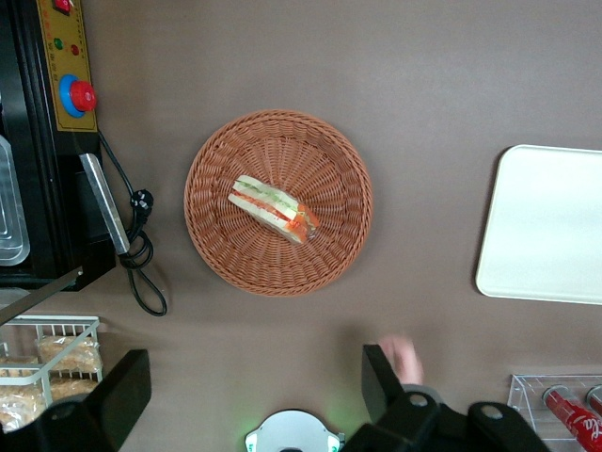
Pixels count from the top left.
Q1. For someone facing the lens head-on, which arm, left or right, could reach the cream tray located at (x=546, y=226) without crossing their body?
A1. left

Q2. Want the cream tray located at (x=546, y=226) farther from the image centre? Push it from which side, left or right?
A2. left

